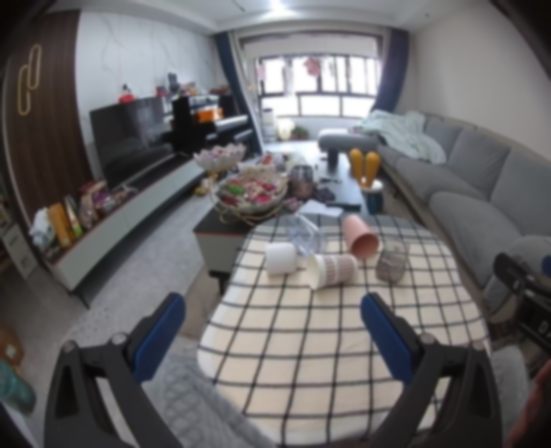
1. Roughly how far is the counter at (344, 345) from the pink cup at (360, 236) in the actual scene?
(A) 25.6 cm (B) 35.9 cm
(A) 25.6 cm
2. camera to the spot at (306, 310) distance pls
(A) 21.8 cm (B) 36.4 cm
(B) 36.4 cm
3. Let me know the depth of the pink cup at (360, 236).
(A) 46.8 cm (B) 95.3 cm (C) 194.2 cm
(A) 46.8 cm
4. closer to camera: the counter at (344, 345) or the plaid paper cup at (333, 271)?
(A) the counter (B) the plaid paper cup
(A) the counter
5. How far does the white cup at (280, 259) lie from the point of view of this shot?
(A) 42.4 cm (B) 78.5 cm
(A) 42.4 cm
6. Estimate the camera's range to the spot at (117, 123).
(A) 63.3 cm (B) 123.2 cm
(B) 123.2 cm
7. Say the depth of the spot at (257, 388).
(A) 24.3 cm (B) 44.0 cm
(A) 24.3 cm
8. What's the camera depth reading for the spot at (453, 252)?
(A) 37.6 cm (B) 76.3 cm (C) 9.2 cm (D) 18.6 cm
(B) 76.3 cm
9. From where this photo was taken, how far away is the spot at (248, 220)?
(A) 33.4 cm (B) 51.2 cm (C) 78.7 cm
(C) 78.7 cm
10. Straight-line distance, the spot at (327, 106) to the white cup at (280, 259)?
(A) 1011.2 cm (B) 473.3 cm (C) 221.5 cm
(B) 473.3 cm
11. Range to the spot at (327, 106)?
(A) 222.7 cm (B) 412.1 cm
(B) 412.1 cm
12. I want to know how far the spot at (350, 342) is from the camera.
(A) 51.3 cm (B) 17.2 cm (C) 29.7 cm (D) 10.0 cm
(C) 29.7 cm
